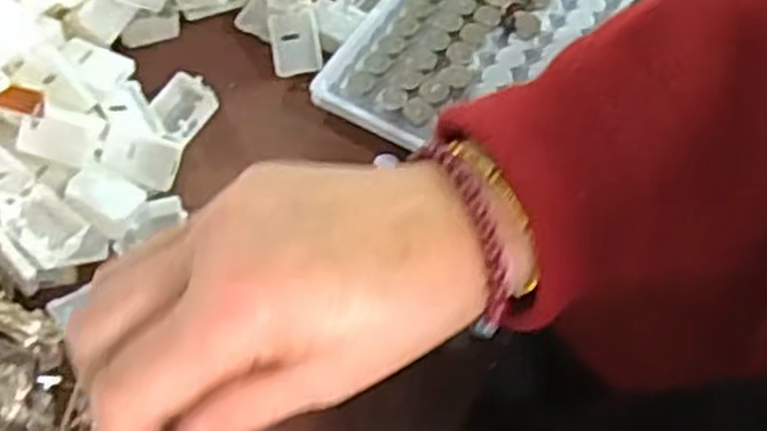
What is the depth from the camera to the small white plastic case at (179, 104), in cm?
34.5
